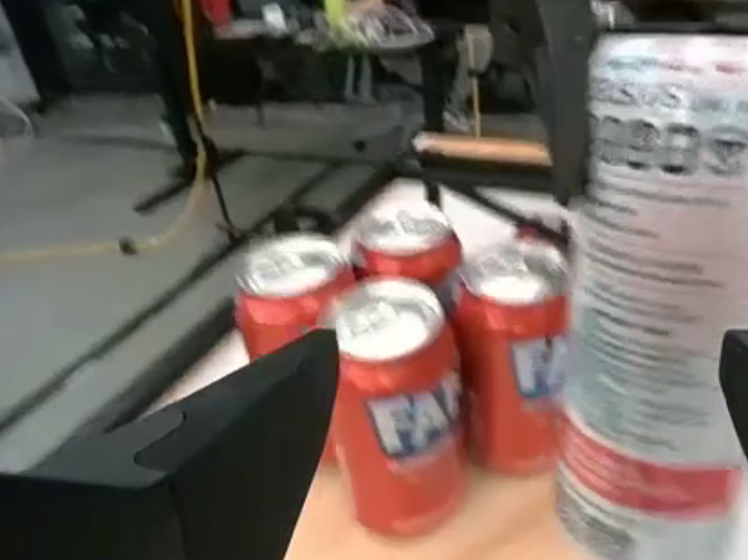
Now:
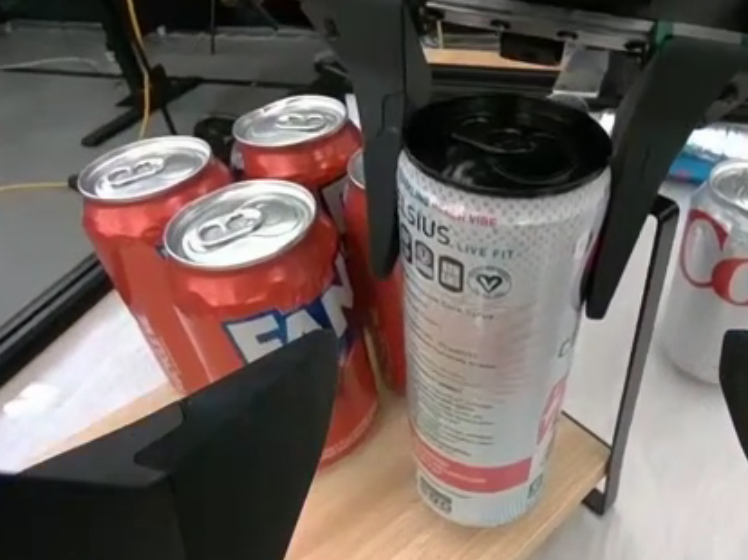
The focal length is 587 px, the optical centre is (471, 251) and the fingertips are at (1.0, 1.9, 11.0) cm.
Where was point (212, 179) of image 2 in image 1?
[341, 277]
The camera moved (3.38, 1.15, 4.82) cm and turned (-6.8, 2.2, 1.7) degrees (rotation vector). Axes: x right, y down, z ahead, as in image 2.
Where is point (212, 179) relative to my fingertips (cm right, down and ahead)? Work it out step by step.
In image 1: (341, 277)
Lens distortion: small
Without the rotation = (341, 277) rotated by (6.8, -2.2, -1.7) degrees = (317, 211)
Shift in x = 317 - 212 = 105 px
Pixels from centre = 317 - 471 = -154 px
Depth = (focal length · move right - pixels from centre · move ahead) / shift = (587 · 3.38 - (-154) · 4.82) / 105 = (1984.06 - (-742.28)) / 105 = 2726.34 / 105 = 26.0 cm
Right of the camera = (x - centre x) · depth / focal length = (212 - 471) · 26.0 / 587 = -11.5 cm
Down from the camera = (y - centre y) · depth / focal length = (179 - 251) · 26.0 / 587 = -3.2 cm
Offset = (right, down, depth) - fingertips = (-11.5, -3.2, 26.0) - (1.0, 1.9, 11.0) = (-12.5, -5.1, 15.0) cm
Between the fingers? no
